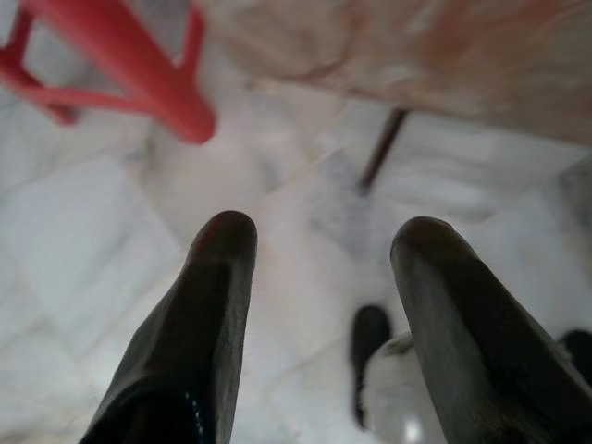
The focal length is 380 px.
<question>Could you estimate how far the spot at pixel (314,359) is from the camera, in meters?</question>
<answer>Its depth is about 0.642 m.</answer>
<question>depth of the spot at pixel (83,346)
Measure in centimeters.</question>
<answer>68.8 cm, roughly.</answer>
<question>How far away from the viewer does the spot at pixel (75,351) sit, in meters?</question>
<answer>Somewhere near 0.689 m.</answer>
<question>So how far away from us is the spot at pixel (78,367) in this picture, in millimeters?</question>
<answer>About 685 mm.</answer>
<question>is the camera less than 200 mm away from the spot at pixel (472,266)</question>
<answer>yes</answer>
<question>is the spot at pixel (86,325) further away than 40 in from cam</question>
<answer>no</answer>
